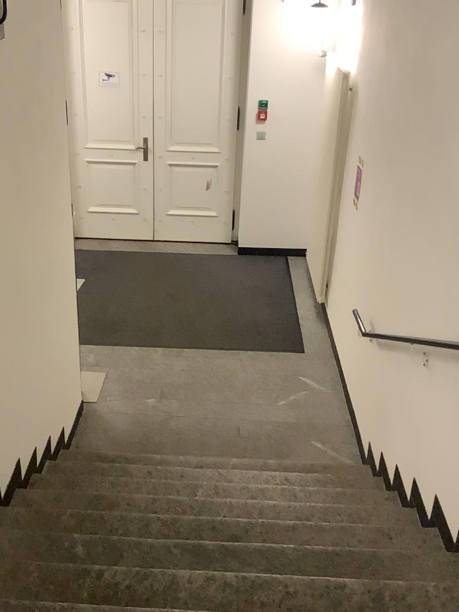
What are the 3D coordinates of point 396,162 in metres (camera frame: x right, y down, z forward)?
(0.93, -0.80, 4.15)

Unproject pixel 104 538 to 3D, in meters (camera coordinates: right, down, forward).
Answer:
(-0.48, 0.89, 2.85)

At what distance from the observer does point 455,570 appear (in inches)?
105

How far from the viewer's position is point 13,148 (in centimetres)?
322

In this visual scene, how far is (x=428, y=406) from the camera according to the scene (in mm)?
3342

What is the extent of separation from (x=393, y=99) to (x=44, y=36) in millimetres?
1962

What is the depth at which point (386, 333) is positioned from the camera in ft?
13.3

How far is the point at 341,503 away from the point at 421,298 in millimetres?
1044

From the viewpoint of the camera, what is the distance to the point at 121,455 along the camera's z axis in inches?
175

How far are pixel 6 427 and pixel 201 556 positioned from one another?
1.17 meters

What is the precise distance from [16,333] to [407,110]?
233 centimetres

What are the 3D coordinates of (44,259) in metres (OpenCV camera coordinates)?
(-1.02, -0.25, 4.03)

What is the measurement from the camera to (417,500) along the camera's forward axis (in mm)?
3534

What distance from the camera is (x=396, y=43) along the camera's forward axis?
13.7 feet

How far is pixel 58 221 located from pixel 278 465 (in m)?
1.92

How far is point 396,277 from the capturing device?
3990mm

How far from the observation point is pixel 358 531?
3113 mm

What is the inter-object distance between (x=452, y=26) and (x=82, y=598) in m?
2.72
